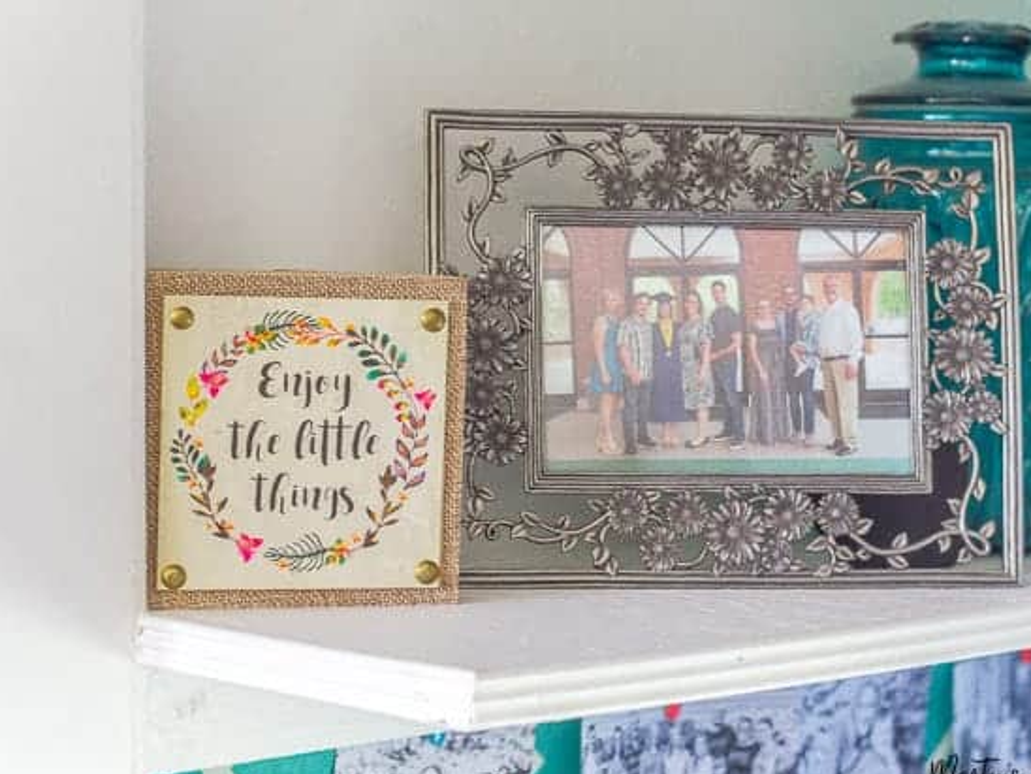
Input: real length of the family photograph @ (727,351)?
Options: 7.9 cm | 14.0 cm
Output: 14.0 cm
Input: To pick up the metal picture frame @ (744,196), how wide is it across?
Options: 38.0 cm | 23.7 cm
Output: 23.7 cm
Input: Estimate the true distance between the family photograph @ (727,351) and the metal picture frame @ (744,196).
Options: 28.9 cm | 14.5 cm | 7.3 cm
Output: 7.3 cm
